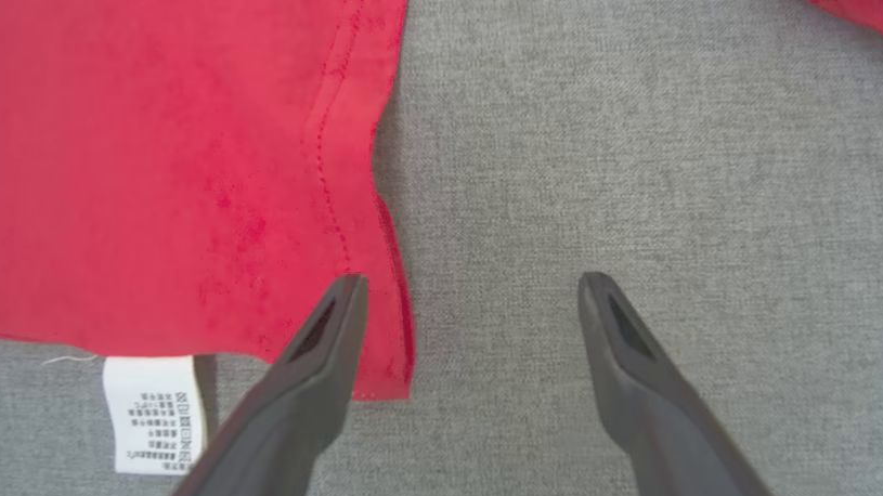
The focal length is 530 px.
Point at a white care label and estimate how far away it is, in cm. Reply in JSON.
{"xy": [154, 413], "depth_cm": 13.4}
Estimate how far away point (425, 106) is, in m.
0.14
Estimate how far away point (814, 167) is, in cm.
13.6
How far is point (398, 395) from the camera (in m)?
0.13
